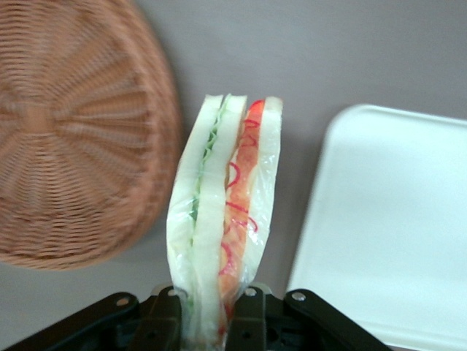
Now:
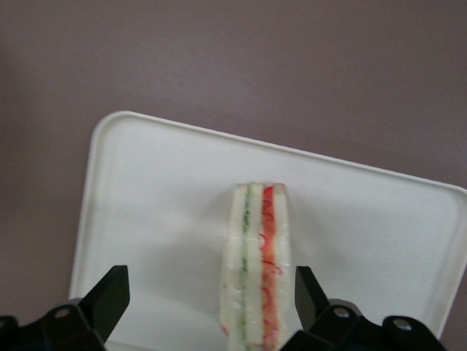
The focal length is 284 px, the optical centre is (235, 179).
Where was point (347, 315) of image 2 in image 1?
on the gripper
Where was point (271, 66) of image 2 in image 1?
out of view
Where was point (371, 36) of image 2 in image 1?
out of view
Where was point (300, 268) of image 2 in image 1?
on the gripper
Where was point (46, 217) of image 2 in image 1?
hidden
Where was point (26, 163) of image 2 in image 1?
hidden
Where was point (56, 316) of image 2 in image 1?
on the gripper
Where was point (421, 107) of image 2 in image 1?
out of view
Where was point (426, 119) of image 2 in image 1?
out of view
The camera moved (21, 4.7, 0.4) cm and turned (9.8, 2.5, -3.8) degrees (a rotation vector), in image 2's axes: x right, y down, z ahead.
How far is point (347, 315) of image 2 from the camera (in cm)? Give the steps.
In image 1: it moves with the camera, so can't triangulate
Depth ≈ 10.1 cm
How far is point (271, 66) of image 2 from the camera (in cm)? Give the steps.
In image 1: out of view, so can't triangulate
Depth ≈ 26.3 cm
